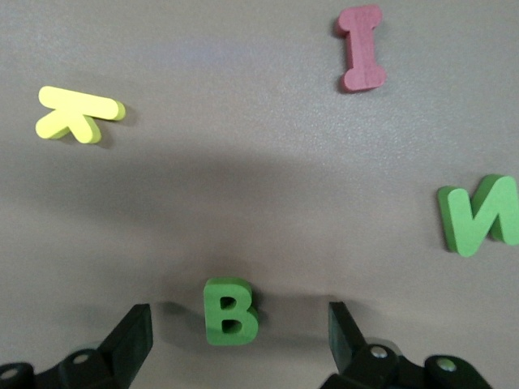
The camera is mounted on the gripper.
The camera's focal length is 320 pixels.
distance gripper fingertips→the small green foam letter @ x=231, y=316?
2.0 cm

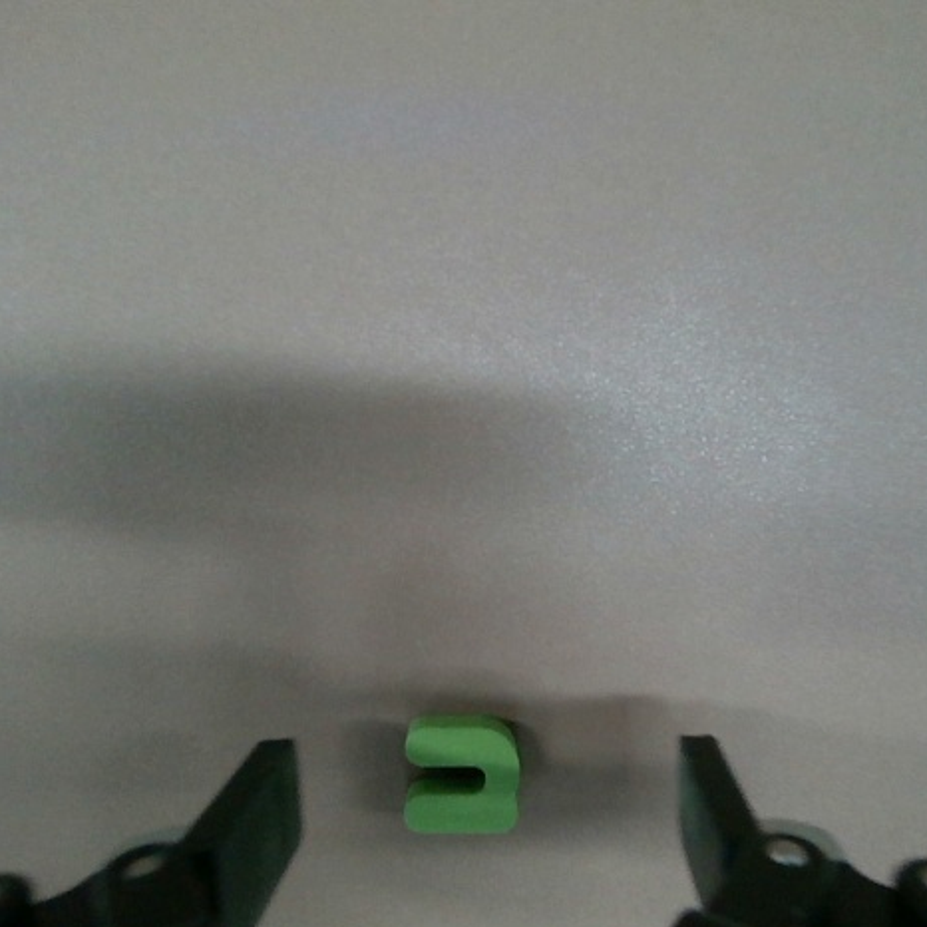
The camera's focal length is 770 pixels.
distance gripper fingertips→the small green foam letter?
0.8 cm

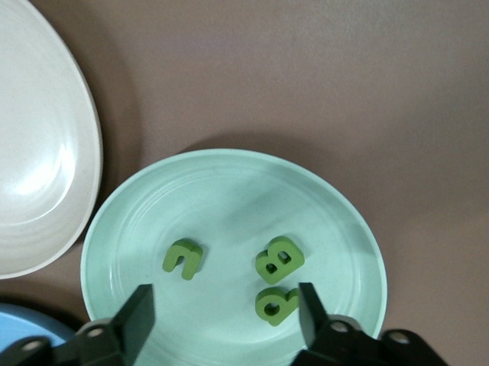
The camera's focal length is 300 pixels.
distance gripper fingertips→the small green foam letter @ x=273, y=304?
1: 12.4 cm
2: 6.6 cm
2

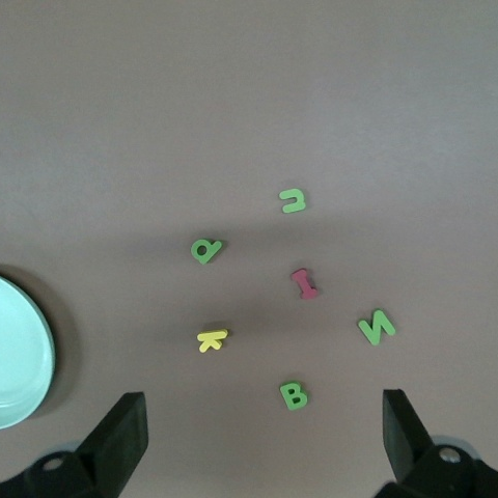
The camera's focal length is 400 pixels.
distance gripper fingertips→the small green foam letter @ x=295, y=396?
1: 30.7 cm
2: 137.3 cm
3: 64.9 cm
1

